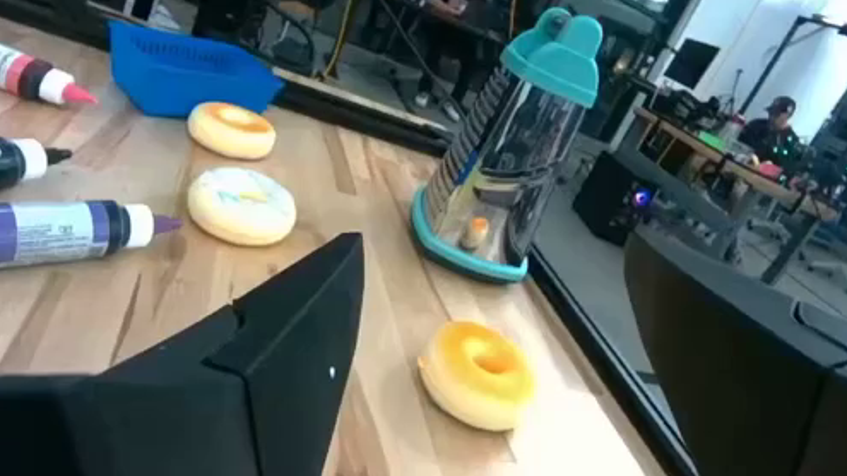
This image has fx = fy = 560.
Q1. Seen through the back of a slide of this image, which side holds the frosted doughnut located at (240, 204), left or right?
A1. right

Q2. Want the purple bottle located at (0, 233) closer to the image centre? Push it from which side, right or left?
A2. left

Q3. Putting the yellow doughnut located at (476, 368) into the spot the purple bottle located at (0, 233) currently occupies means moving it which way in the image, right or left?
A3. left

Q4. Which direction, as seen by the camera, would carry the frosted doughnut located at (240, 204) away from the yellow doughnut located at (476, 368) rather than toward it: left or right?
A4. left

